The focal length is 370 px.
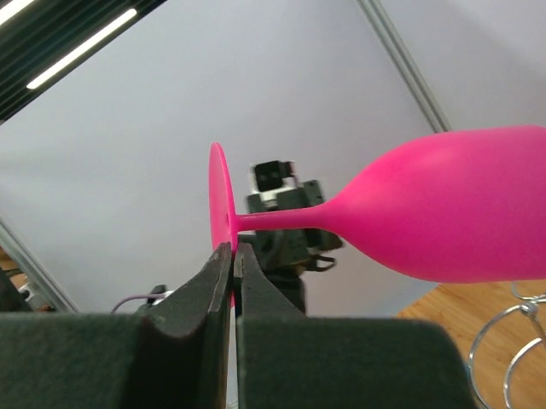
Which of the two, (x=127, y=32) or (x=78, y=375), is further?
(x=127, y=32)

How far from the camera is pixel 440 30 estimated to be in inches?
28.86

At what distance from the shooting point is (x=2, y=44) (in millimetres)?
2424

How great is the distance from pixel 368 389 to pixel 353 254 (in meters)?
0.964

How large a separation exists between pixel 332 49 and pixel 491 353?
0.714 meters

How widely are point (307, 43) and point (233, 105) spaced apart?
22.7cm

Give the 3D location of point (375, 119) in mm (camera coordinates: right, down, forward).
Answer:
(251, -208, 914)

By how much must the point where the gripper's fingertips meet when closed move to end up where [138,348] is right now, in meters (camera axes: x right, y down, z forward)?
(0.002, -0.005, -0.114)

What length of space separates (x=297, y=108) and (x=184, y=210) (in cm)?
37.0

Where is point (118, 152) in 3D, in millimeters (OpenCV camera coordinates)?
(-369, -125, 852)

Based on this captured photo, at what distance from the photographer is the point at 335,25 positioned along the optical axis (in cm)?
86.5

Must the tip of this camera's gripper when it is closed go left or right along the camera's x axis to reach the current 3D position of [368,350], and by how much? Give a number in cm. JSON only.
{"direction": "right", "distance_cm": 2.3}

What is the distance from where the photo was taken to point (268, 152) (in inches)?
35.27

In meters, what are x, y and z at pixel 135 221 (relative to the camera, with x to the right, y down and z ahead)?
(-0.339, 0.041, 0.883)

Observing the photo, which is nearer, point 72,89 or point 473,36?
point 473,36

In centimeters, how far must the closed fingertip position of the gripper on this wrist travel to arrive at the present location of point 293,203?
34.1

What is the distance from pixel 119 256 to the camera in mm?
892

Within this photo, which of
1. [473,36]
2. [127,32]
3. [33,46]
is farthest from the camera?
[33,46]

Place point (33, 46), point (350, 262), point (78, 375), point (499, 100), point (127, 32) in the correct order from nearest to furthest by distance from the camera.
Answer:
1. point (78, 375)
2. point (499, 100)
3. point (127, 32)
4. point (350, 262)
5. point (33, 46)

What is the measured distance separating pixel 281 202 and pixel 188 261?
500 mm

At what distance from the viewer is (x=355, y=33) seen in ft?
2.866

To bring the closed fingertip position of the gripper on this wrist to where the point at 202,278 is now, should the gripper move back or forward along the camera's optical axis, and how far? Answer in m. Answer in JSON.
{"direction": "back", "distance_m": 0.048}

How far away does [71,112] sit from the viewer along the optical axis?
0.825 metres

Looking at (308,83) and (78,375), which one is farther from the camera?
(308,83)

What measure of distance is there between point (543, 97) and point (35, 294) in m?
1.122

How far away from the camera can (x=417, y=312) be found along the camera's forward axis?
0.903m

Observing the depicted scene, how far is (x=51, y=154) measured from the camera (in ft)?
2.738
